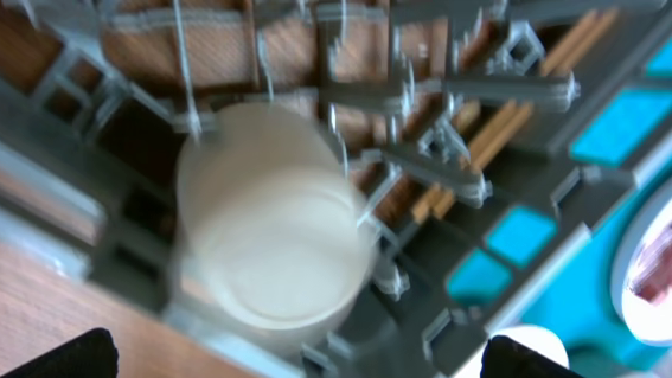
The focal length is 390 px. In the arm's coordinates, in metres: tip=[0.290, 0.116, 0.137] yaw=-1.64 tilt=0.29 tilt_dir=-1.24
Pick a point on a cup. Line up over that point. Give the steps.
Cup: pixel (270, 231)
Spot straight below the gripper: (266, 271)
Error right in the image ≈ 0.002 m
Error up in the image ≈ 0.013 m
Image right, in the arm's axes = (cos(yaw), sin(yaw)) = (cos(-1.64), sin(-1.64)) = (-0.069, -0.998)
Image up, in the arm's axes = (-sin(yaw), cos(yaw)) = (0.998, -0.069)
Move = error right × image right + error up × image up = 0.002 × (-0.069, -0.998) + 0.013 × (0.998, -0.069) = (0.013, -0.003) m
Target = tip + move = (0.290, 0.116) + (0.013, -0.003) = (0.303, 0.113) m
Length of the move = √(0.013² + (-0.003)²) = 0.013 m
Already lined up (within 0.02 m)? 0.013 < 0.02, so yes
